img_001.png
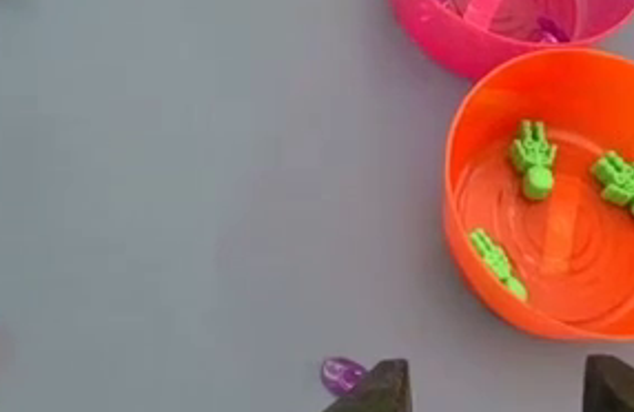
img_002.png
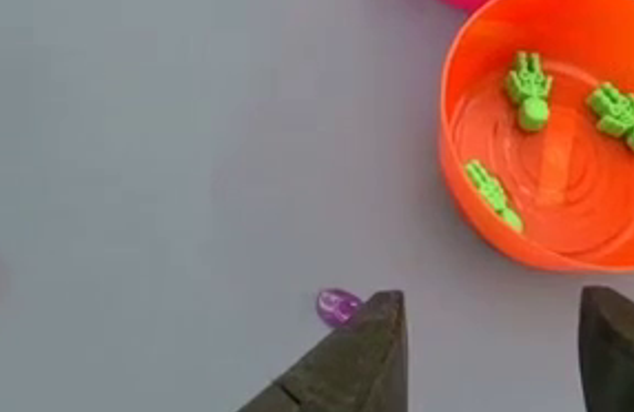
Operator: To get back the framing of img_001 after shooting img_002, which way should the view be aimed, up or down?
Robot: Up.
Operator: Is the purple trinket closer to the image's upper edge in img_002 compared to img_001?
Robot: Yes.
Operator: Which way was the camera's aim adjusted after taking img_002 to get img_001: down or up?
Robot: Up.
